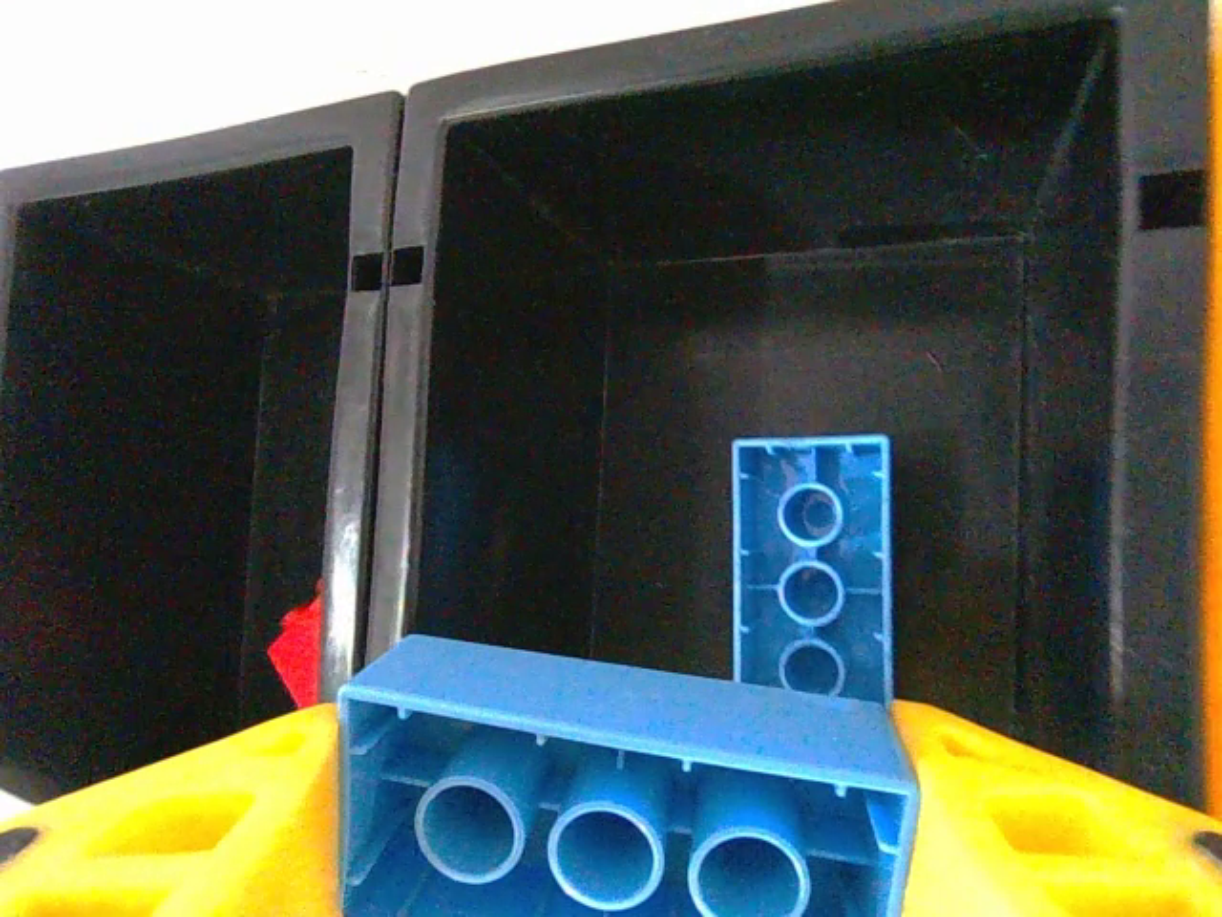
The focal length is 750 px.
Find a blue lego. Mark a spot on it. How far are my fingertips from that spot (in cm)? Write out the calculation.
Where the fingertips would meet: at (615, 754), depth ≈ 9.3 cm
Blue lego: at (537, 784), depth ≈ 8.6 cm
Ahead = object depth − fingertip depth = 8.6 − 9.3 = -0.7 cm
Right of the fingertips ≈ -0.9 cm
Down from the fingertips ≈ 0.1 cm
Straight-line distance = √(ahead² + right² + down²) = √((-0.7)² + (-0.9)² + 0.1²) = 1.1 cm
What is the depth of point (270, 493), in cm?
23.8
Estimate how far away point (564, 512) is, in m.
0.177
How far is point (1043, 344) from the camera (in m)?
0.143
